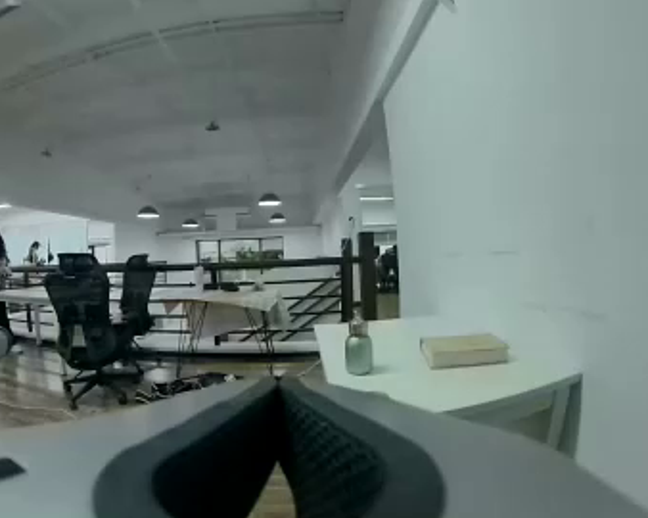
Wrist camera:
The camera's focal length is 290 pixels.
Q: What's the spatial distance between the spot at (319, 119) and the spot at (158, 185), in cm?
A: 339.8 cm
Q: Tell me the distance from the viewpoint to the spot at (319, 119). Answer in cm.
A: 489.4 cm
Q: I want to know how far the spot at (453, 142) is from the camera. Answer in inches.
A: 45.3 in
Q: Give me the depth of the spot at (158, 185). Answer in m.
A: 5.019 m
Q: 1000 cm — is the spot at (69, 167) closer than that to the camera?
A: Yep
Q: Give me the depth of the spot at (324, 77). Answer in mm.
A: 3781 mm
